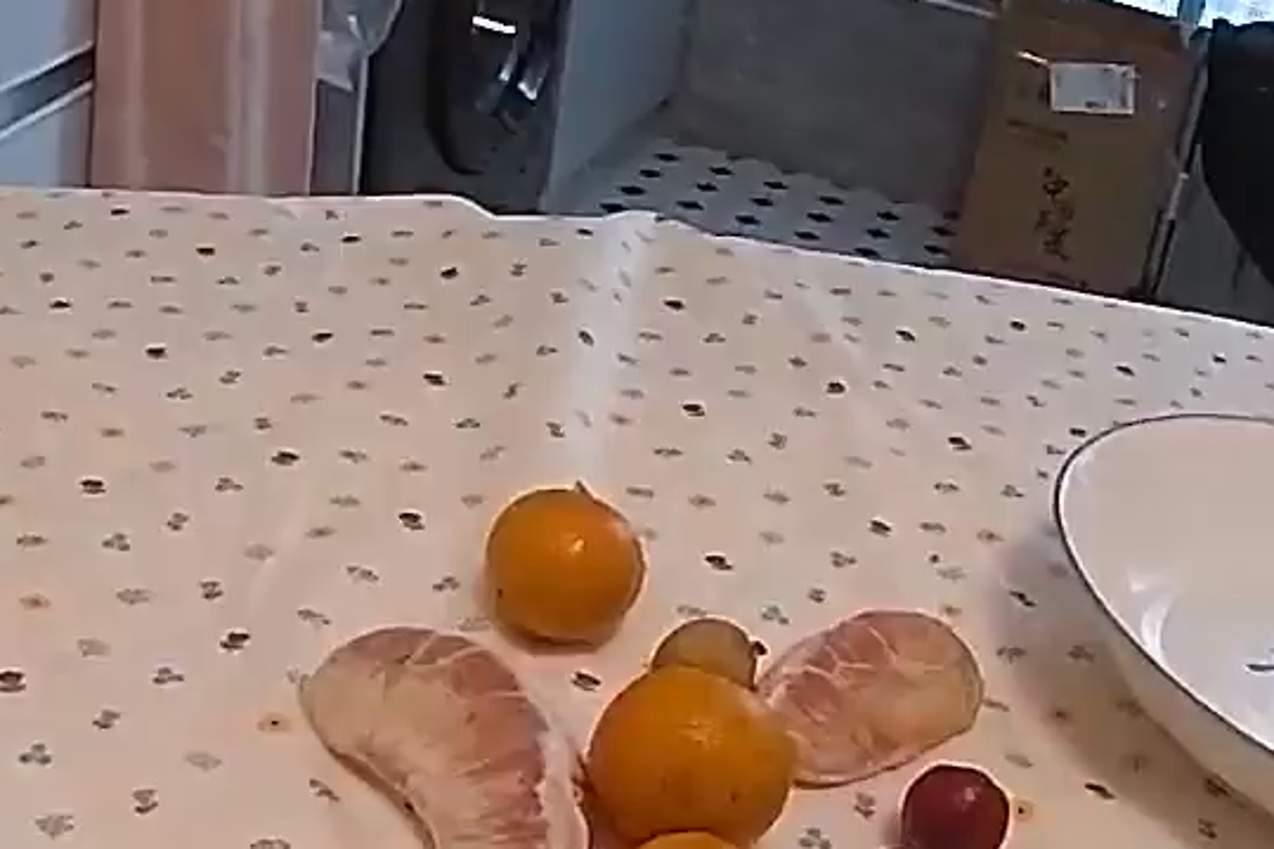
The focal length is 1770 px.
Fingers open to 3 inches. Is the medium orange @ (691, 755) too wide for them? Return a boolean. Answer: false
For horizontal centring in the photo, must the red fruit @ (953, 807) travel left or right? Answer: left
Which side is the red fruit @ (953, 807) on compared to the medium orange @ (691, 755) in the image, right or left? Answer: right
